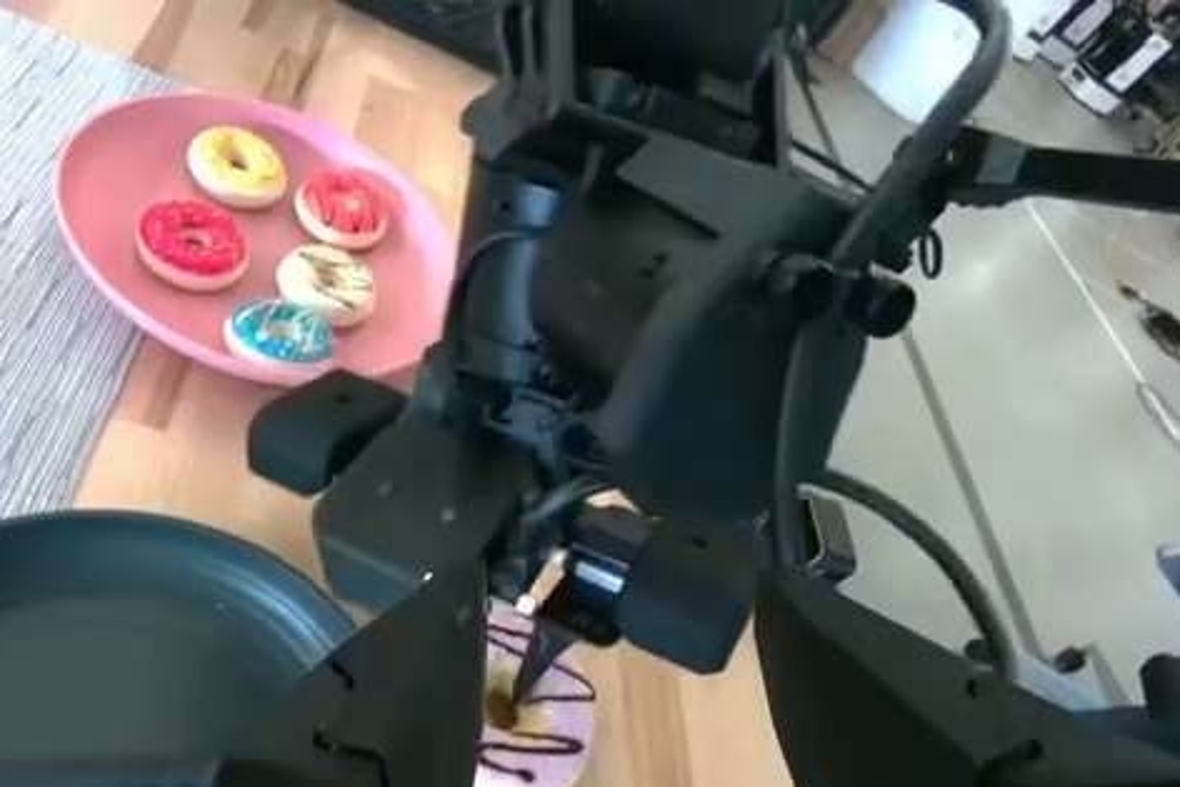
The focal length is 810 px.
Which is farther out, the white donut at (321, 276) or the black plate at (71, 635)?
white donut

In the actual world, the white donut at (321, 276) is how far from the pink-iced donut at (188, 233)? (in cm) Round it. Number only.
6

Before I pick it up, is the white donut at (321, 276) wider than 3.7 cm? (yes/no)
Yes.

